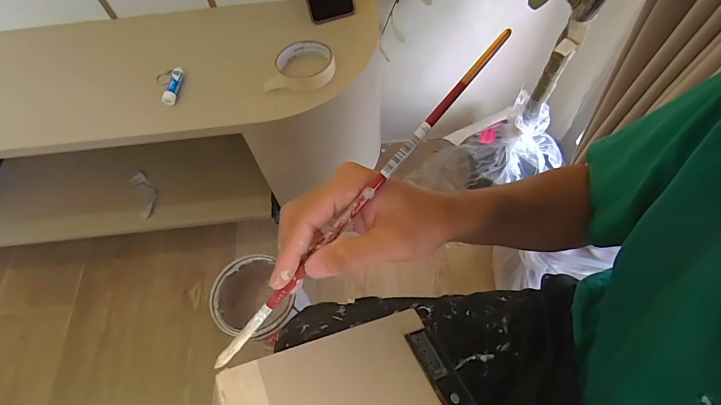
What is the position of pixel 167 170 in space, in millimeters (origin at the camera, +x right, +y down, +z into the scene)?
(-435, -72, 848)

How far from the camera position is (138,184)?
0.830 metres

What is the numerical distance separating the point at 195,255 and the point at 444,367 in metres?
0.801

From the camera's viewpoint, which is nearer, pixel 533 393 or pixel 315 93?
pixel 533 393

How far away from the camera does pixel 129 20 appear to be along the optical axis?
0.667 metres

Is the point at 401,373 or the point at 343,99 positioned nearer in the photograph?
the point at 401,373

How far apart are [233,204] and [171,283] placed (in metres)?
0.304

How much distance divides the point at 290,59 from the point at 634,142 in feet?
1.533

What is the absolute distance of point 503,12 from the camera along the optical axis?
2.426ft

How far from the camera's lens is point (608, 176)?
1.158 ft

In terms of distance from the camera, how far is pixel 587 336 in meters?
0.442

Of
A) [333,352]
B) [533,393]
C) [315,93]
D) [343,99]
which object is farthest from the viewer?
[343,99]

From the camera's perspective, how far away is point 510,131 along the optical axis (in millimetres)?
828

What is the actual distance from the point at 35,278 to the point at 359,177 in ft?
3.524

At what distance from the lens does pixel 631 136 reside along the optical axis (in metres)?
0.336

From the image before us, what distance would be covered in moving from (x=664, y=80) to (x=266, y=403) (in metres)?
0.498

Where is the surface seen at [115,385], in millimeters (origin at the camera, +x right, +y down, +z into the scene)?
(-554, 415, 852)

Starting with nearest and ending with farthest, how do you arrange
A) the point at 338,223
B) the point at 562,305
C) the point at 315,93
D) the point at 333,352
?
the point at 338,223, the point at 333,352, the point at 562,305, the point at 315,93

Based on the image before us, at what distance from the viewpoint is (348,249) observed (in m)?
0.233

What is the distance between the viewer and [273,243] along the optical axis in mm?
958

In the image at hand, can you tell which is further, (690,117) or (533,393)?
(533,393)

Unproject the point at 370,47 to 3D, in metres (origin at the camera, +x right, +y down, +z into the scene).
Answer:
(0.019, -0.280, 0.681)

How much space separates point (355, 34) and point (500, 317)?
507mm
